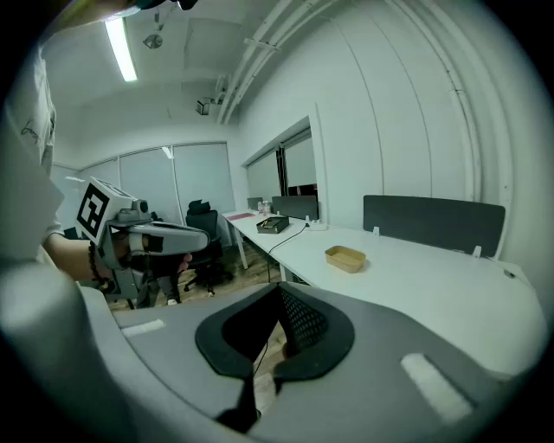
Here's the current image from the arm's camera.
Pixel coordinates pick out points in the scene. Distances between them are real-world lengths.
**Question:** Distance between the spot at x=241, y=149 and the spot at x=165, y=227 please
No need to be exact. Reply in plain English.
**Answer:** The estimated distance from the spot at x=165, y=227 to the spot at x=241, y=149 is 3097 mm.

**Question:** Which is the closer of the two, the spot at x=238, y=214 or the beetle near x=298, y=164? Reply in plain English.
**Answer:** I'd need a view that shows the beetle, and this one doesn't.

**Question:** The spot at x=185, y=258 is how far from the spot at x=244, y=126? No need to be exact. Reply in plain English.
**Answer:** A straight line from the spot at x=244, y=126 to the spot at x=185, y=258 would be 2974 mm long.

